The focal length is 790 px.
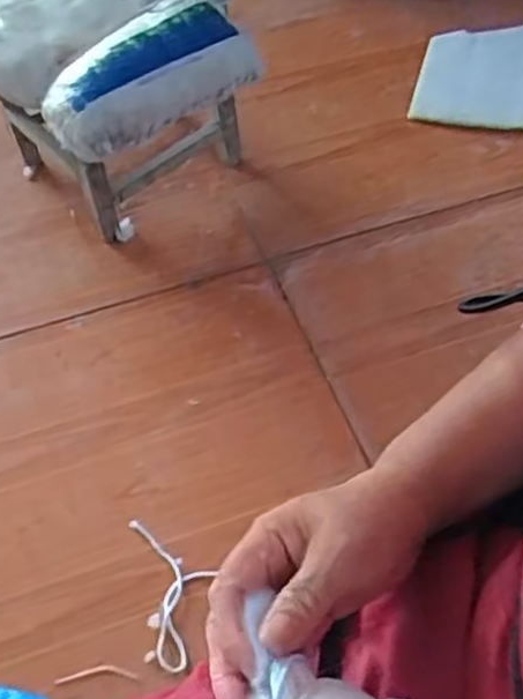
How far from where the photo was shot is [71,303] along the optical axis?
3.638 feet

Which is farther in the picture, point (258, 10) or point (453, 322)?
point (258, 10)

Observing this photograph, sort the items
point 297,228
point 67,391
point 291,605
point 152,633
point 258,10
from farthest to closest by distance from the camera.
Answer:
point 258,10 > point 297,228 > point 67,391 > point 152,633 > point 291,605

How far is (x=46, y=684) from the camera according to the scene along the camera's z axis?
81.8 cm

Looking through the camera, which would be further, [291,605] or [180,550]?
[180,550]

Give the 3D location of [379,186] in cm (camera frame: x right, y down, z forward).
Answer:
(18.5, -25.5, 121.8)

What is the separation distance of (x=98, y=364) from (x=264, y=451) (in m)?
0.26

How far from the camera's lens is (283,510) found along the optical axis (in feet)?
1.33

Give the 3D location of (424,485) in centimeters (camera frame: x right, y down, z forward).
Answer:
(8.5, 7.1, 42.0)

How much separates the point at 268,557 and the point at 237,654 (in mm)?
48

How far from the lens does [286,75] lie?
4.589 feet

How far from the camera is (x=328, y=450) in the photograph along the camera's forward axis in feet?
3.17

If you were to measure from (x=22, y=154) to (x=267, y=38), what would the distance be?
1.800ft

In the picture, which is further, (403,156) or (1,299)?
(403,156)

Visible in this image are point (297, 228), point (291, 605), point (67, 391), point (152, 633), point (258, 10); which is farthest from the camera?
point (258, 10)

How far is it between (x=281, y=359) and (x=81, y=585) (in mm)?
368

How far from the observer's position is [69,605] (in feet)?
2.85

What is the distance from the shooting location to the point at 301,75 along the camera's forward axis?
55.06 inches

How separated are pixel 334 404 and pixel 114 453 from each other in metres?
0.28

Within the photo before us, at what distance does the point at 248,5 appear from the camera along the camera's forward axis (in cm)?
156.4

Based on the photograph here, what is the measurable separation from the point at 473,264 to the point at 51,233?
2.063ft

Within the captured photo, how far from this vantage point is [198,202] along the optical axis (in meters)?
1.23

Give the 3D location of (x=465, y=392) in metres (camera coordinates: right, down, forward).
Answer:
(0.116, 0.024, 0.448)
